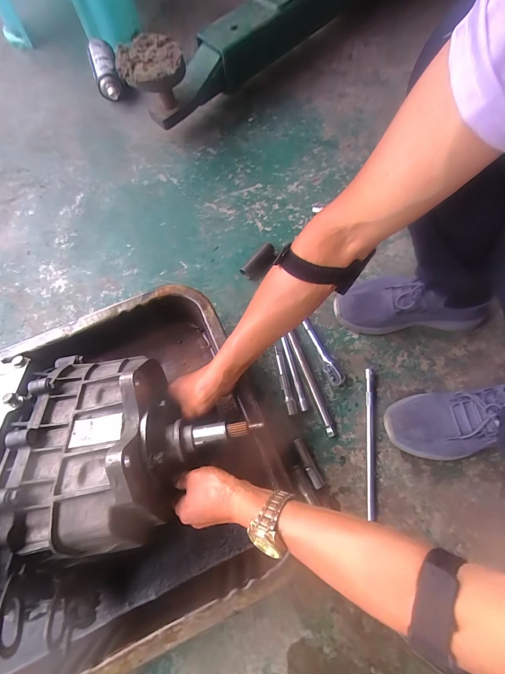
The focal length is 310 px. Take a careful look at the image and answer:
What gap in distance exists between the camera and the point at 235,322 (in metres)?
0.597

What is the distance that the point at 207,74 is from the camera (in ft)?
2.201

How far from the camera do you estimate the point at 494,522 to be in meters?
0.483

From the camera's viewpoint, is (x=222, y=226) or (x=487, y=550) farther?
(x=222, y=226)

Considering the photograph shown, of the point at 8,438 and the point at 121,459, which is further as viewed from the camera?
the point at 8,438

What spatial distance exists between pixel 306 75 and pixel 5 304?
0.881m

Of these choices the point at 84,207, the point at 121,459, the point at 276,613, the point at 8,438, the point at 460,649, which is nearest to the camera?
the point at 460,649

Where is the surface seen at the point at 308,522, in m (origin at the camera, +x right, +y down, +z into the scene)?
(0.052, 0.173, 0.291)

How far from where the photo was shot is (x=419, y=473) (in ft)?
1.668

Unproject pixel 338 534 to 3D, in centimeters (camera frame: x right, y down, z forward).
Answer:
(7.4, 17.1, 27.1)

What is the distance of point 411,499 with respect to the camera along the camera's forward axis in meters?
0.495

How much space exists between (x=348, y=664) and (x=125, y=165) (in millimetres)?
972

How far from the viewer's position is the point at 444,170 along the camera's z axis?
236 mm

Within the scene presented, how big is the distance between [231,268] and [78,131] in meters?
0.477

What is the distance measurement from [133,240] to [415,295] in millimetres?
544

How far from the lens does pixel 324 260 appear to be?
324mm

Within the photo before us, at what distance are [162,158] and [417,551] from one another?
0.810 m

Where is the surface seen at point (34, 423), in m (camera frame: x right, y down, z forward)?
(-0.258, 0.103, 0.371)

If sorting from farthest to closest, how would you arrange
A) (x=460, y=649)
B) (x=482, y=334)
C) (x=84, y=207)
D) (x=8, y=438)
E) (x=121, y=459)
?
(x=84, y=207) → (x=482, y=334) → (x=8, y=438) → (x=121, y=459) → (x=460, y=649)

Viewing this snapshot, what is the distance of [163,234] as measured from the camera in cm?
65.7

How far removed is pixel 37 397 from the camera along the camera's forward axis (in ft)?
1.272

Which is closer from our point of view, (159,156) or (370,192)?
(370,192)

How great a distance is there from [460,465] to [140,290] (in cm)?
64.3
